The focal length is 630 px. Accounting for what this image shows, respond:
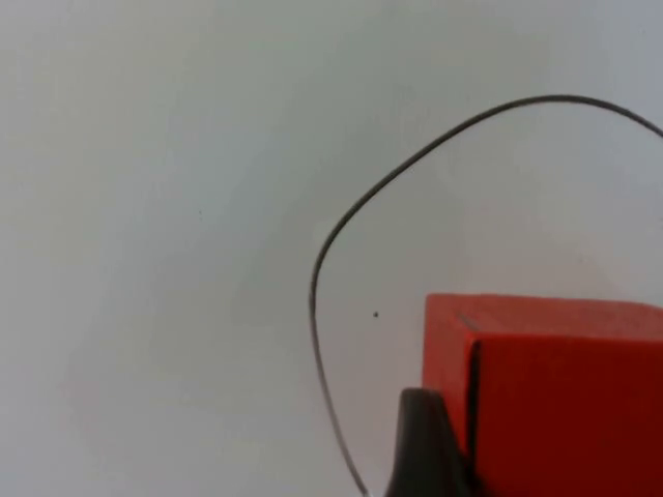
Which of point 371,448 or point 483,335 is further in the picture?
point 371,448

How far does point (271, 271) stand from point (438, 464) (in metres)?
0.073

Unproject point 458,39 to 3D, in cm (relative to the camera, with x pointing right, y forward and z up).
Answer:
(3.0, 14.9, 5.3)

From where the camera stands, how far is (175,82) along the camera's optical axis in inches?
5.89

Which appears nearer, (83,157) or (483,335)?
(483,335)

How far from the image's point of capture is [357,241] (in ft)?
0.490

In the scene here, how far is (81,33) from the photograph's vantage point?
0.150 m

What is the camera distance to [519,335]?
0.303 ft

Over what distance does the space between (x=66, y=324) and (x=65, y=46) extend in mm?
66

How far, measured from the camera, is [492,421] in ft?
0.302

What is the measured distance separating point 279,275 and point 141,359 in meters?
0.038

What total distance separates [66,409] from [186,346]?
32mm

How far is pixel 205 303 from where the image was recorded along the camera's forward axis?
5.91 inches

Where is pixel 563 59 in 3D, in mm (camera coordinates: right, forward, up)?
(54, 149, 49)

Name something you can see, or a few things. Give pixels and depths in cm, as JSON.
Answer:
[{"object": "circle", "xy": [333, 260], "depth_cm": 14.9}, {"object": "red cube", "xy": [560, 393], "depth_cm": 9.2}]

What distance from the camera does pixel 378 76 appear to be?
0.489 feet

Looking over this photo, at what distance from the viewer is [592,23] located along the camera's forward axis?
5.86 inches
